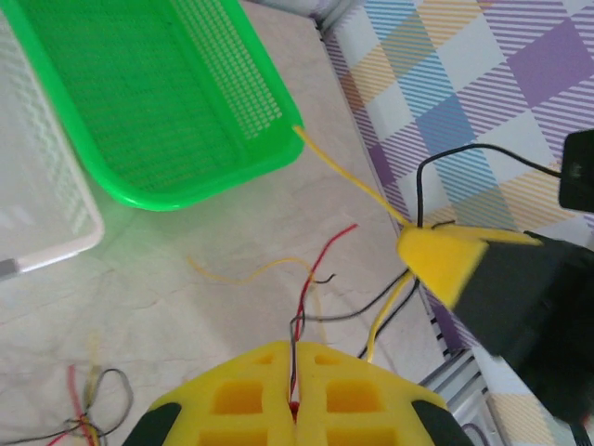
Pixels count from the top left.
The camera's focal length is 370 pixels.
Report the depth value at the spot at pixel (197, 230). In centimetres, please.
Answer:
43.9 centimetres.
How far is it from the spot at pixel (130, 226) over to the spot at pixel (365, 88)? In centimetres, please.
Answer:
57.5 centimetres.
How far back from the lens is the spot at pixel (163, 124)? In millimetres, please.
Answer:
455 millimetres.
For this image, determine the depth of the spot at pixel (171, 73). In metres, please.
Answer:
0.486 metres.
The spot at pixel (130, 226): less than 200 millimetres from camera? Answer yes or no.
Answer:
No.
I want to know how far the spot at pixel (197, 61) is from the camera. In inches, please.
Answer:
20.2 inches.
